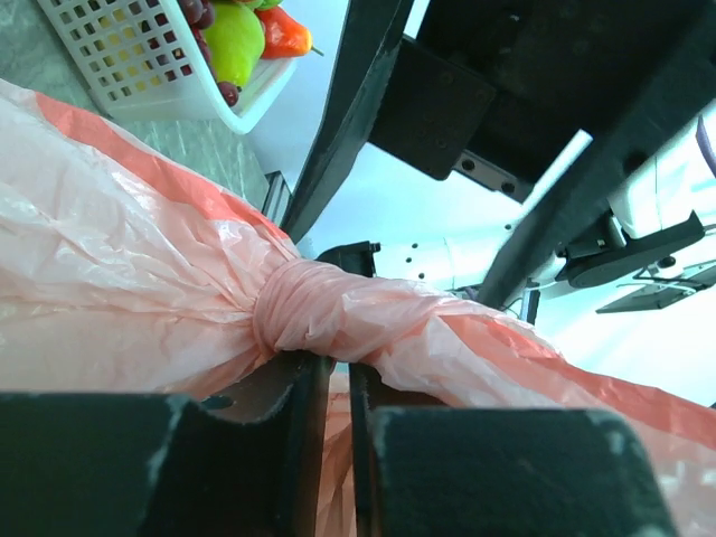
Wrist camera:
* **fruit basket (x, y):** (145, 60)
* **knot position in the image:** (298, 320)
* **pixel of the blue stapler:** not found
